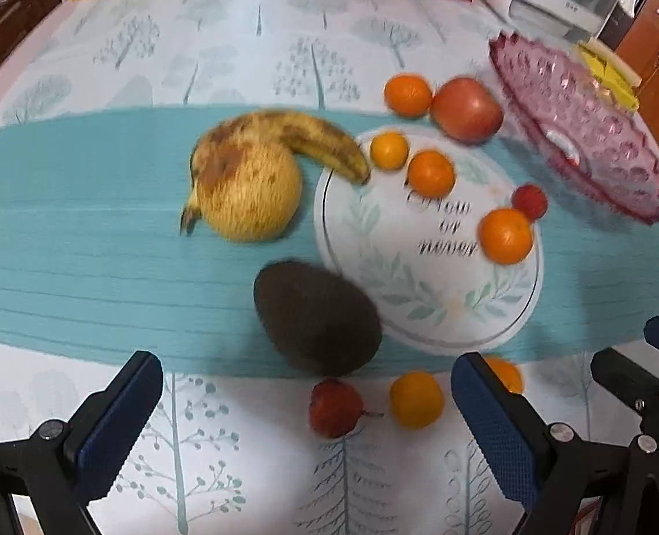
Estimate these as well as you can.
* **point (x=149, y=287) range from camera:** 21.3 cm
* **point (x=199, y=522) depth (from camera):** 16.2 cm
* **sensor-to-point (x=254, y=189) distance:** 19.2 cm
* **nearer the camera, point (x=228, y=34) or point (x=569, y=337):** point (x=569, y=337)
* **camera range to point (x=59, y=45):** 30.7 cm
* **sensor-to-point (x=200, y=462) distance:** 17.7 cm
